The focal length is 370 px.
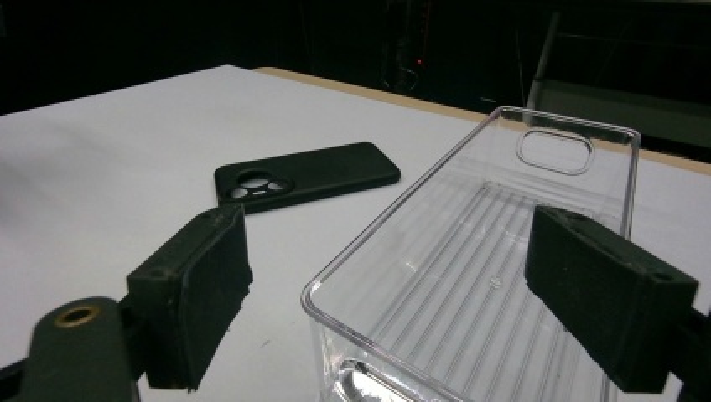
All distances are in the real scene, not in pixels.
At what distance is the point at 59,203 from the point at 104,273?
4.67 inches

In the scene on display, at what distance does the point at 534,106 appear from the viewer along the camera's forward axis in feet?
5.24

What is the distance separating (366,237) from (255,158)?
0.825 ft

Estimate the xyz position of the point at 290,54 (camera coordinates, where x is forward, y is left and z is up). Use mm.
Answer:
(1646, 286, 668)

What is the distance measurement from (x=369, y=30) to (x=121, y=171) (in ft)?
4.79

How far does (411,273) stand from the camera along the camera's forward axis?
0.787 feet

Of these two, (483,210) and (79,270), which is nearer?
(79,270)

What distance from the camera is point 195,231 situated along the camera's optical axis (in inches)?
3.08

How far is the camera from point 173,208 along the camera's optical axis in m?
0.30

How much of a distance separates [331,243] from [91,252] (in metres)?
0.17

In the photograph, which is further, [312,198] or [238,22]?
[238,22]

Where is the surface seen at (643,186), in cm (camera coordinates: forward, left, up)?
(34.1, -27.3, 1.4)

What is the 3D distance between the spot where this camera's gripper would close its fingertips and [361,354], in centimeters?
4.4

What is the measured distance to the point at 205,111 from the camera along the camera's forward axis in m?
0.49

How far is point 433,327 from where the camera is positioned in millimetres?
209

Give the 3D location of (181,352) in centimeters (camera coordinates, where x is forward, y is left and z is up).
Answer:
(6.5, 3.1, -2.7)

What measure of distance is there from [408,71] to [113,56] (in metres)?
1.46

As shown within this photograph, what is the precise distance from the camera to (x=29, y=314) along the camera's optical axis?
0.705 feet

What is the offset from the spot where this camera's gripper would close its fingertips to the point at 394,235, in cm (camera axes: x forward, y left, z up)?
(7.8, -1.2, -0.9)

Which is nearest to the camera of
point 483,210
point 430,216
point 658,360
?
point 658,360

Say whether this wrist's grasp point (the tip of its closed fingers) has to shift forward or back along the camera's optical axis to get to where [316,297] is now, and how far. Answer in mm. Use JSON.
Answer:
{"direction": "forward", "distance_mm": 26}

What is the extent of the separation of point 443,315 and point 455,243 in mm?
68

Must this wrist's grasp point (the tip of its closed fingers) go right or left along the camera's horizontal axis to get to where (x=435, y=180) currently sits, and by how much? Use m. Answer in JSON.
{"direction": "right", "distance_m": 0.039}

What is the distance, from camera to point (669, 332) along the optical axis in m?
0.06

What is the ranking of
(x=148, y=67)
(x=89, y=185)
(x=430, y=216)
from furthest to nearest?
(x=148, y=67)
(x=89, y=185)
(x=430, y=216)

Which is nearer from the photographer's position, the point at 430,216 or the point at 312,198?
the point at 430,216

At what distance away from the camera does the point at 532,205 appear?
1.018 feet
